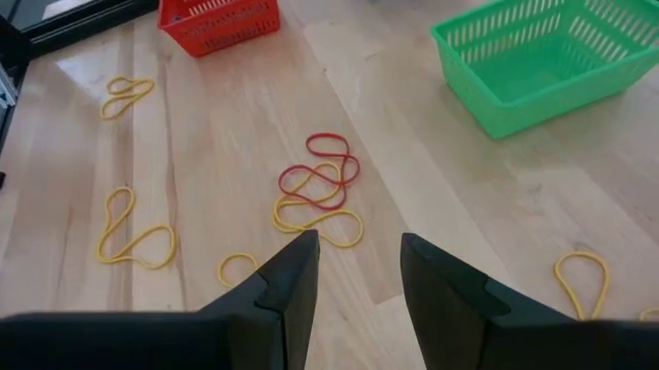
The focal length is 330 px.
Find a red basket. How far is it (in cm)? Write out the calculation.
Position in the image: (209, 25)
Opposite edges: (161, 28), (278, 28)
Apparent size = 278 - 161 = 117 px
Physical size ≈ 14.0 cm
Distance from the camera = focal length × physical size / apparent size = 330 × 14.0 / 117 = 39.5 cm
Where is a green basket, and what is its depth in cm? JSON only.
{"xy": [541, 56], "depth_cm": 32.0}
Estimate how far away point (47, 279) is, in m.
0.308
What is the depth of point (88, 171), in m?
0.373
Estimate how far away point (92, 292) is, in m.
0.290
